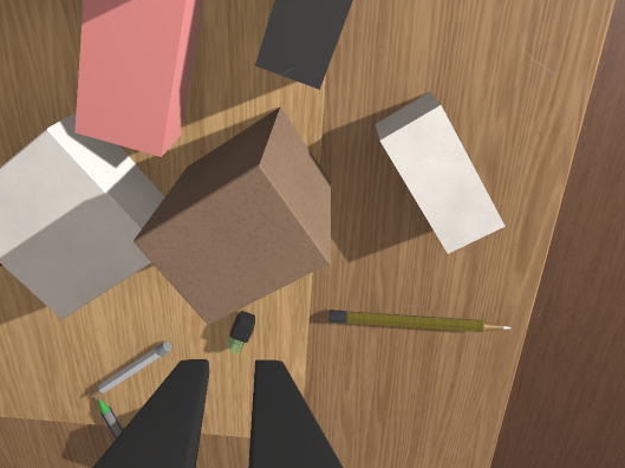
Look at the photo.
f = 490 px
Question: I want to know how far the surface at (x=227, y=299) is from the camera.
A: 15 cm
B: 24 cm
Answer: B

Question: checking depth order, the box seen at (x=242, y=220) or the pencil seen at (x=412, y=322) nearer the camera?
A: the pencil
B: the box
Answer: B

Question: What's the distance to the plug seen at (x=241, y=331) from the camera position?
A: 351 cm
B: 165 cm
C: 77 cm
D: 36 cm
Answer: D

